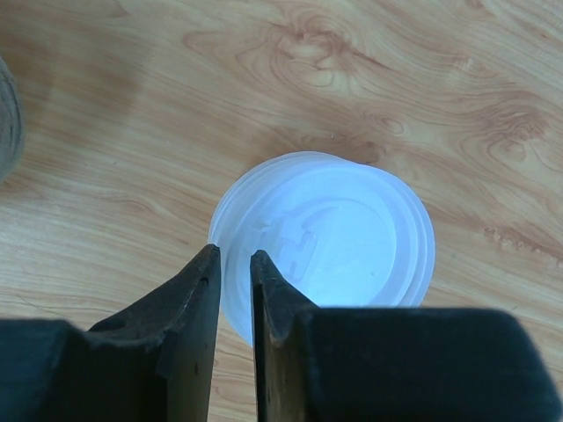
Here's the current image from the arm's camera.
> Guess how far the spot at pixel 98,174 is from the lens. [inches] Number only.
6.7
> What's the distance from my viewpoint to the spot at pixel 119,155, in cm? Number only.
17.0
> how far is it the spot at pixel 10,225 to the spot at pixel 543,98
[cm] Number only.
27.7
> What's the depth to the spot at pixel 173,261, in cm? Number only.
19.1
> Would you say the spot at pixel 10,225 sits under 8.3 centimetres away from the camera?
no
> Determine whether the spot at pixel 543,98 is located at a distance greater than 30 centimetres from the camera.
no
